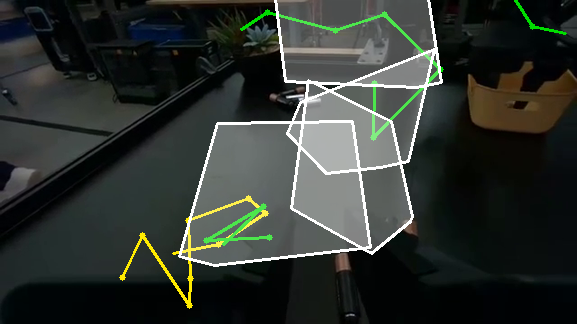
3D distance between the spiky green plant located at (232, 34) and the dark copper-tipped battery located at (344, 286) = 19 inches.
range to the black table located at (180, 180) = 14 inches.
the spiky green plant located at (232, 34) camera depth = 21 inches.
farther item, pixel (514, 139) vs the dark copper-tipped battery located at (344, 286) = Pixel (514, 139).
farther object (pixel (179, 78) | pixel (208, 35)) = Pixel (208, 35).
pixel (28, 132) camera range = 92 inches.
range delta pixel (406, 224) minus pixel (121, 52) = -86 inches.
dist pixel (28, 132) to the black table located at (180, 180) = 111 inches.
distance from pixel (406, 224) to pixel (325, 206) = 3 inches.
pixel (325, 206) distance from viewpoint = 12 inches.
